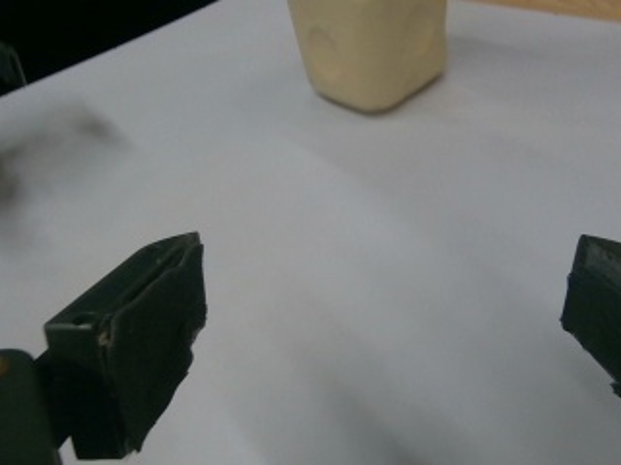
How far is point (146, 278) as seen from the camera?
0.074m

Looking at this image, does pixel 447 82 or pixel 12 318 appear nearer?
pixel 12 318

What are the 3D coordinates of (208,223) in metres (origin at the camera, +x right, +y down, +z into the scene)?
(-0.058, -0.005, 0.247)

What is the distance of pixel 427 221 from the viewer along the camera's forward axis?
206mm

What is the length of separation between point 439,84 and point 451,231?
5.58 inches

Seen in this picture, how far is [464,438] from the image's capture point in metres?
0.137

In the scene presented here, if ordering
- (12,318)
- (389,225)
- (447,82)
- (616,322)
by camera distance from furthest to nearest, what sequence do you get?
(447,82)
(12,318)
(389,225)
(616,322)

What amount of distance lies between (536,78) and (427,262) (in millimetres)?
170

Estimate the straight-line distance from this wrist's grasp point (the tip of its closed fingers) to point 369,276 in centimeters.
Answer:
8.4

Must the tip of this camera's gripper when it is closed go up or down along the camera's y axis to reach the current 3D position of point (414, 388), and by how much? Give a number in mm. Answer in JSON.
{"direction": "down", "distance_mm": 51}

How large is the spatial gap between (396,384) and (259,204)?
0.437 ft

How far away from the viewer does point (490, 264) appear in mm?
180

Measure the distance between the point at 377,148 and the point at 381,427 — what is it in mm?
165

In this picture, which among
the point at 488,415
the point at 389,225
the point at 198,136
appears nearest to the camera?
the point at 488,415

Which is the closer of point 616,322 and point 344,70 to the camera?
point 616,322

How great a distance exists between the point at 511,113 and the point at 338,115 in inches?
4.45

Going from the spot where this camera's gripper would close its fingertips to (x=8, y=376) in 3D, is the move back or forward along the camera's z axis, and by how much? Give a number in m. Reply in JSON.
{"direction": "back", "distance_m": 0.051}

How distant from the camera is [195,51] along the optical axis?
44.6cm

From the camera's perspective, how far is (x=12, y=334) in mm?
225

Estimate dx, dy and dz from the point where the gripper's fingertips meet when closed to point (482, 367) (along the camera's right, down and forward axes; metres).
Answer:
(0.046, 0.043, 0.040)

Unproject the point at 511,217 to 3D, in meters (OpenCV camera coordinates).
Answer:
(0.096, -0.007, 0.195)

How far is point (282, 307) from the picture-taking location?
19.4cm

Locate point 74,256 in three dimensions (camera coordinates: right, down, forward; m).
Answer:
(-0.138, 0.014, 0.257)

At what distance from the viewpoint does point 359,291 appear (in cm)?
18.8

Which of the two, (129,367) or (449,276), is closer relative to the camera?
(129,367)

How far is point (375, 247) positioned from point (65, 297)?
6.59 inches

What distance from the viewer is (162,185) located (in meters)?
0.286
